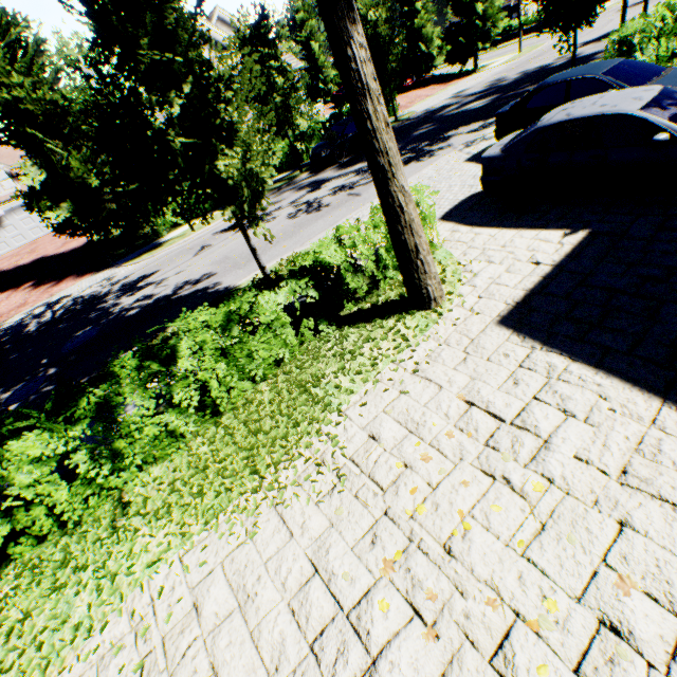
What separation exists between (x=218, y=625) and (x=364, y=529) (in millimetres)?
1628

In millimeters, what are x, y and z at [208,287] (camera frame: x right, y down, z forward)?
(-4017, -1590, 10492)

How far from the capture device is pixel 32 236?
31.1 meters

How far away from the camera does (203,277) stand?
11352 mm

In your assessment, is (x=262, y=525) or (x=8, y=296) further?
(x=8, y=296)

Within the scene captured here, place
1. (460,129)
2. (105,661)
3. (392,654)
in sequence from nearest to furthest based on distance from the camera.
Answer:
1. (392,654)
2. (105,661)
3. (460,129)

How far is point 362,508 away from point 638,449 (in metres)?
2.72

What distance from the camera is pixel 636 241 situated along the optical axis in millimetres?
5457

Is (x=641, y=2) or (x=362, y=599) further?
(x=641, y=2)

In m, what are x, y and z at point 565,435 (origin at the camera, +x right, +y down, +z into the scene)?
(2.35, 1.00, 3.50)

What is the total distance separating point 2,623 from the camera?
155 inches

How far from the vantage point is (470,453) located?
145 inches

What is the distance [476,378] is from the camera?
174 inches

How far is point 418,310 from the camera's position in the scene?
5.96 m

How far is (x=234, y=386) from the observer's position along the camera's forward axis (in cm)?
563

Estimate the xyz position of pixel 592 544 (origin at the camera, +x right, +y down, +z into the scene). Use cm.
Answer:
(208, 168, 277)

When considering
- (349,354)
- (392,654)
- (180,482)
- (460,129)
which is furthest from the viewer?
(460,129)

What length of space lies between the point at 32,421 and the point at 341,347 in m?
4.50

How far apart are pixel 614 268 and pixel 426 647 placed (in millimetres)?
5545

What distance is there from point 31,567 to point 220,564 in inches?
115

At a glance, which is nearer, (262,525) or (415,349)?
(262,525)

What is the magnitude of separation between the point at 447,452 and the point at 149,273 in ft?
46.8

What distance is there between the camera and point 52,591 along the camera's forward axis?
4055 millimetres
